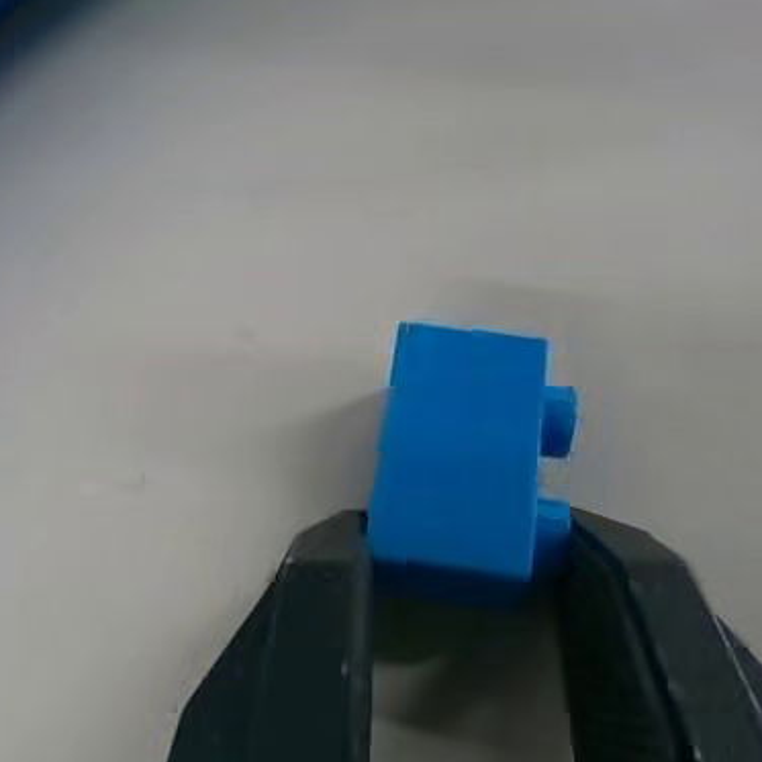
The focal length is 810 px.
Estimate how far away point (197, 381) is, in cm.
12.2
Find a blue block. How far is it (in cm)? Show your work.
Location: (464, 464)
Endpoints: (379, 449), (539, 466)
Size in the image = √((539 − 379)² + (466 − 449)²) = 161 px
Real size ≈ 1.8 cm
Depth = focal length × real size / size in the image = 810 × 1.8 / 161 = 9.1 cm
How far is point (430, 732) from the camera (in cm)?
9.9
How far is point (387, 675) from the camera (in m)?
0.10
